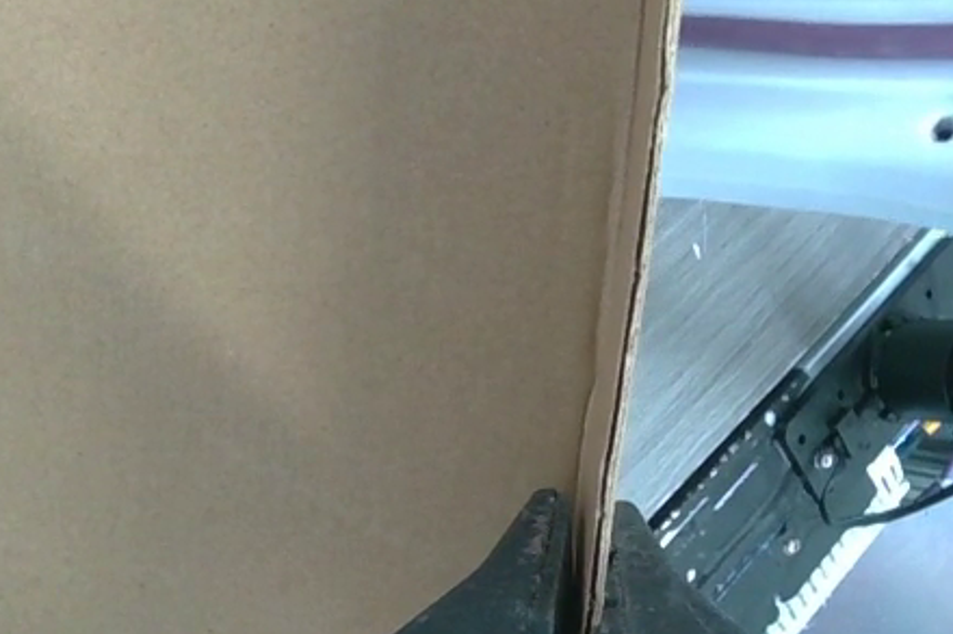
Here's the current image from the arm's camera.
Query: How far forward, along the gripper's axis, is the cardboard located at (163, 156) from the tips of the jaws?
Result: It's 5.1 centimetres.
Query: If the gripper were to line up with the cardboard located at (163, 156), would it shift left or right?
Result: The cardboard located at (163, 156)? left.
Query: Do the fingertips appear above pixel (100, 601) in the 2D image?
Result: Yes.
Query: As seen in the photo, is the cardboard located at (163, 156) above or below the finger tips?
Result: The cardboard located at (163, 156) appears above the finger tips in the photo.
